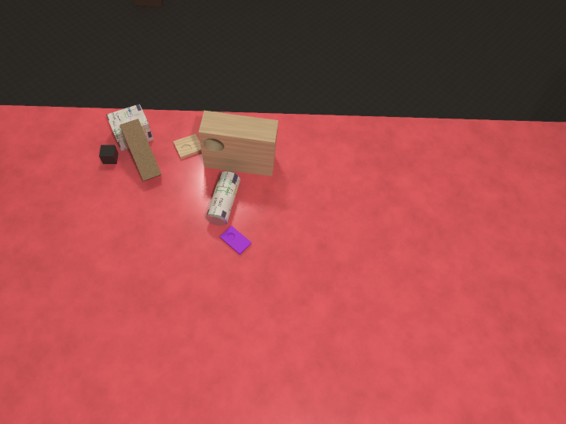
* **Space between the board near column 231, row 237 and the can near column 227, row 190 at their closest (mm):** 11
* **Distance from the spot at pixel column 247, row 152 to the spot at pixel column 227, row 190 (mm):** 105
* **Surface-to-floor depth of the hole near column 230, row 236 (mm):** 4
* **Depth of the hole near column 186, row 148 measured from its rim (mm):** 3
